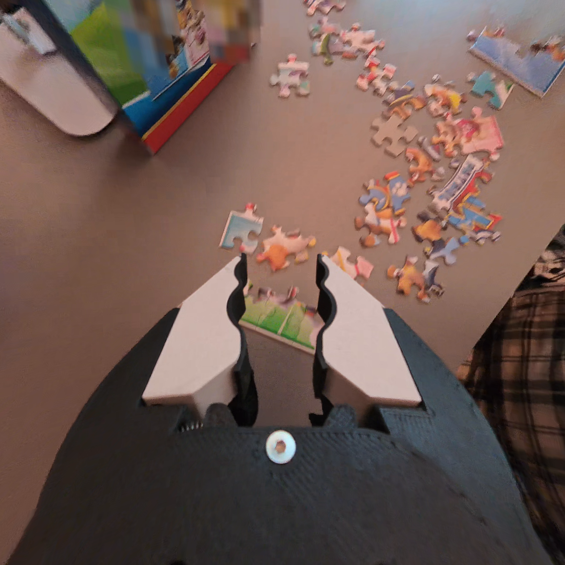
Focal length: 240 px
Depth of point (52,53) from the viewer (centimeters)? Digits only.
24.9
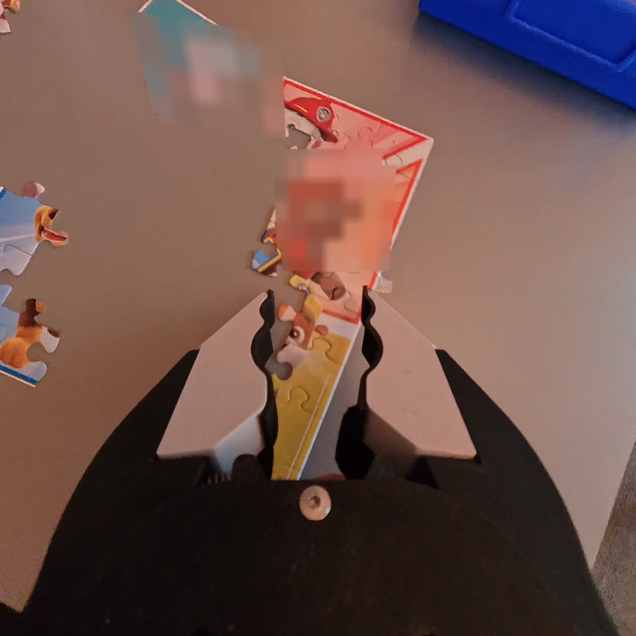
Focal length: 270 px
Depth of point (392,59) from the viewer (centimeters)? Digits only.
19.0
